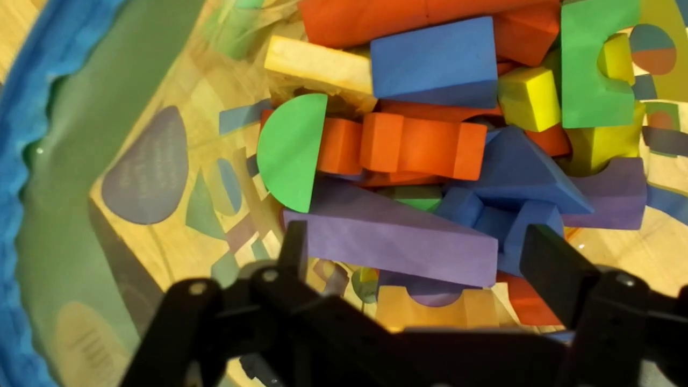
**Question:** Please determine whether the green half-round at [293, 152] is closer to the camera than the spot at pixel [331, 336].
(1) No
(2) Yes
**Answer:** (1) No

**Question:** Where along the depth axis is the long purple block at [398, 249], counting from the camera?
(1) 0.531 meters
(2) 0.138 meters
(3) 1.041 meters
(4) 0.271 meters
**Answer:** (4) 0.271 meters

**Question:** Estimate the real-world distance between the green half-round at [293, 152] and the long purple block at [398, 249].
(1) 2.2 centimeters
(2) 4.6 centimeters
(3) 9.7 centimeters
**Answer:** (3) 9.7 centimeters

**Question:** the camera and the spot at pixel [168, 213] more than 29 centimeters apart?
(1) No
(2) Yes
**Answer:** (1) No

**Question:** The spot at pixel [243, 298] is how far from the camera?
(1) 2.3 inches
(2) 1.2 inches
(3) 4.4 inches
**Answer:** (3) 4.4 inches

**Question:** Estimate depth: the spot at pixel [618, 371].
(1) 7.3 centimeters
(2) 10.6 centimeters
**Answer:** (1) 7.3 centimeters

